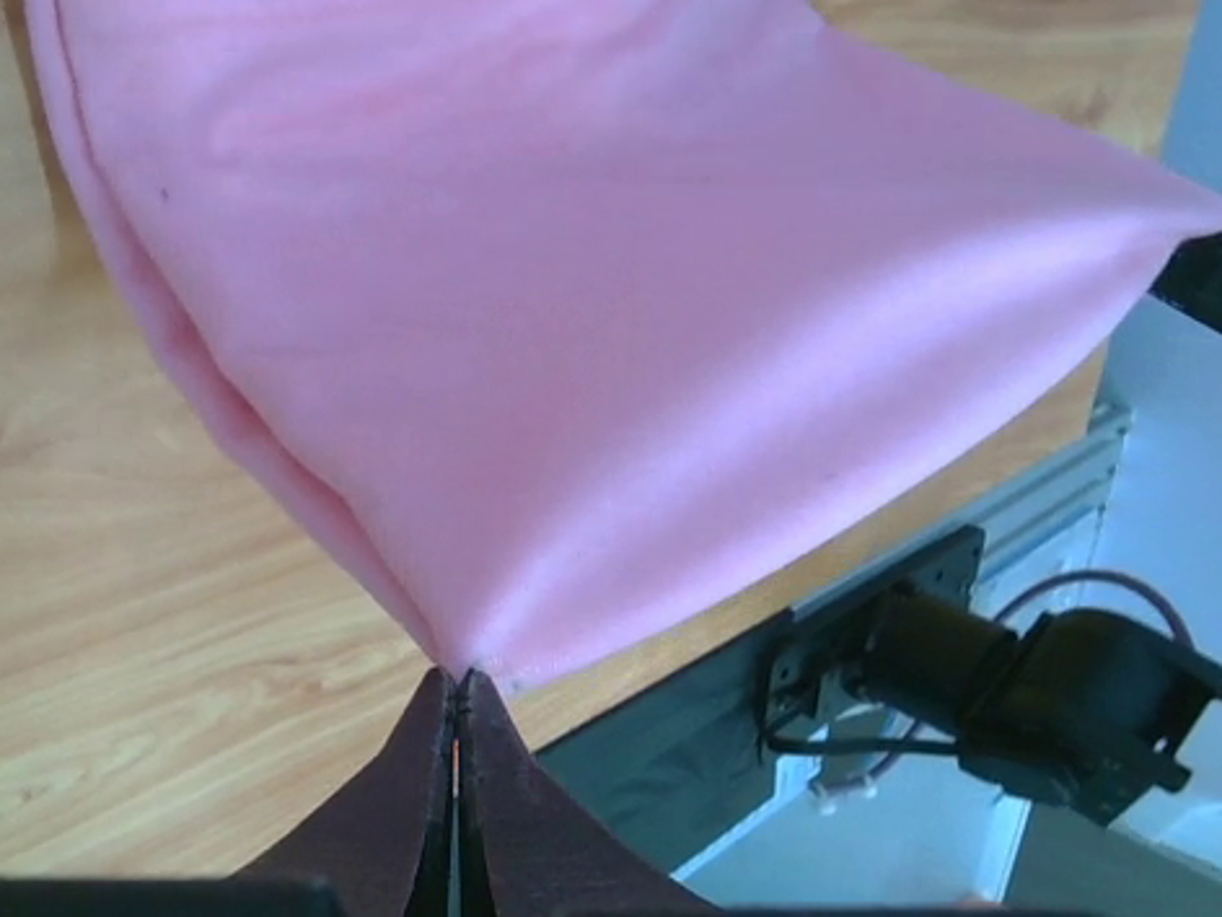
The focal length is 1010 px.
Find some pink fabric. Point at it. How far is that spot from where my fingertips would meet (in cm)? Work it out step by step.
Where the fingertips would meet: at (455, 695), depth ≈ 14.9 cm
Pink fabric: at (576, 275), depth ≈ 20.9 cm
Ahead = object depth − fingertip depth = 20.9 − 14.9 = 6.0 cm
Right of the fingertips ≈ 2.5 cm
Down from the fingertips ≈ -7.8 cm
Straight-line distance = √(ahead² + right² + down²) = √(6.0² + 2.5² + (-7.8)²) = 10.2 cm
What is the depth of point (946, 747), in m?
0.48
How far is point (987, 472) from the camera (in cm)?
57.7
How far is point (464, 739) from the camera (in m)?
0.12
